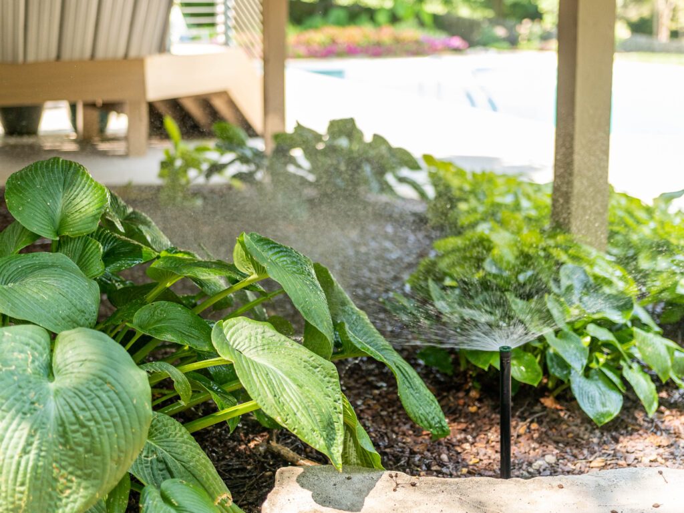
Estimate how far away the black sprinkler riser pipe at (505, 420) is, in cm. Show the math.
Endpoints: (505, 346), (505, 478)
Real size ≈ 30.7 cm
Size in pixels = 478 - 346 = 132 px
Focal length ≈ 680 px
Distance = focal length · real size / size in pixels = 680 · 30.7 / 132 = 158.2 cm
